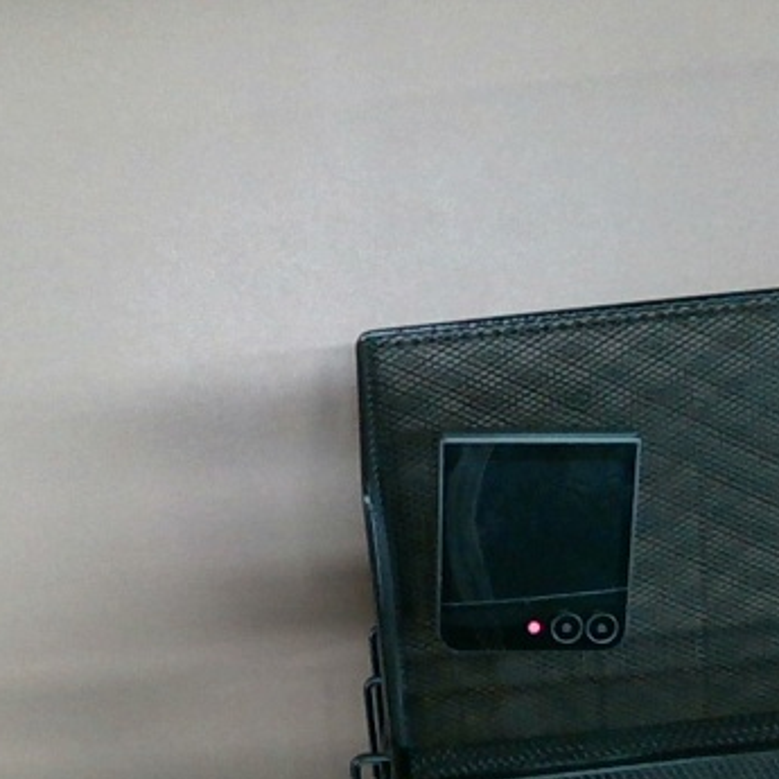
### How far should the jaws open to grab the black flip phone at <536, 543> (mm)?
To fit around the black flip phone at <536, 543>, the fingers should spread 70 mm.

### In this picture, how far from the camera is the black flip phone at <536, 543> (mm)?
From the viewpoint of this photo, the black flip phone at <536, 543> is 323 mm away.

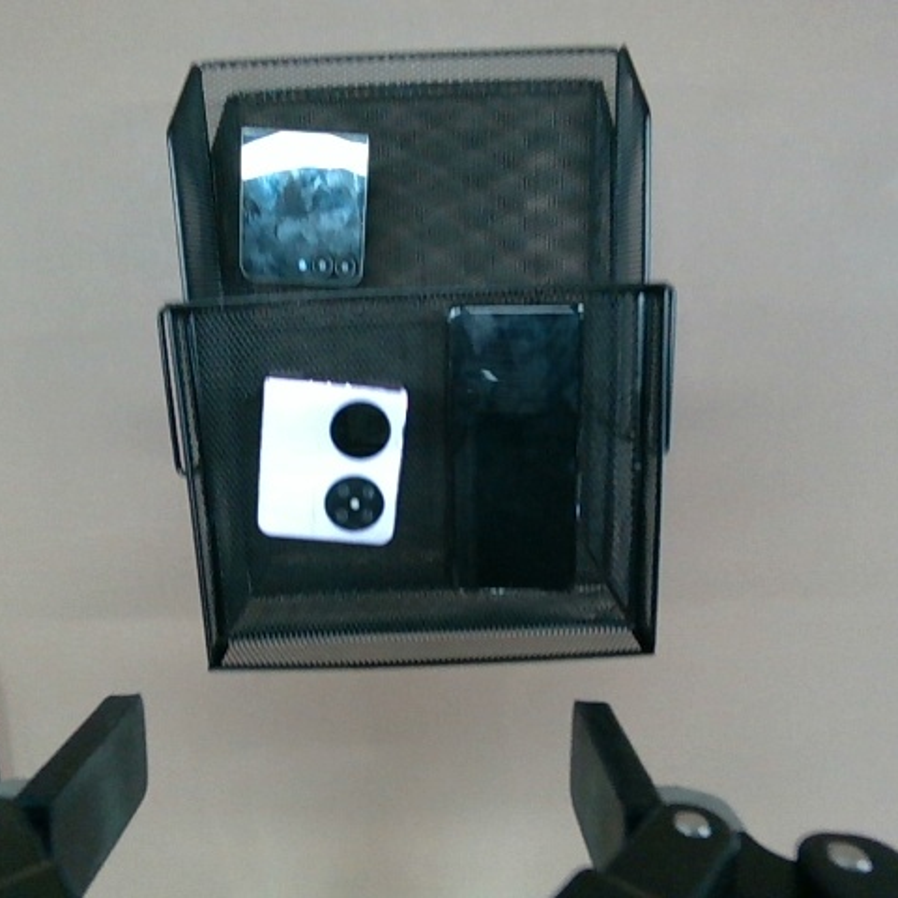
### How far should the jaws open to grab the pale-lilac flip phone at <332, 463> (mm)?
To fit around the pale-lilac flip phone at <332, 463>, the fingers should spread 75 mm.

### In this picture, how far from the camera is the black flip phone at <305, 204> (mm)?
From the viewpoint of this photo, the black flip phone at <305, 204> is 414 mm away.

